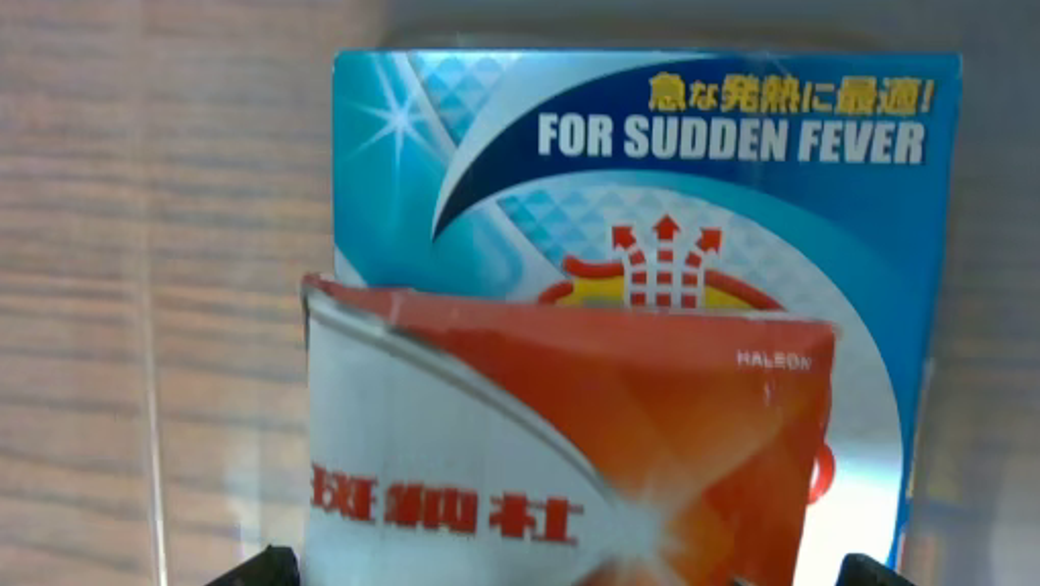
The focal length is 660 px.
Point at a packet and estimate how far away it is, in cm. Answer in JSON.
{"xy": [563, 450], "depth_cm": 8.6}
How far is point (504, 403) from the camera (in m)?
0.085
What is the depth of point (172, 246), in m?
0.149
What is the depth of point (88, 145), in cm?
14.5
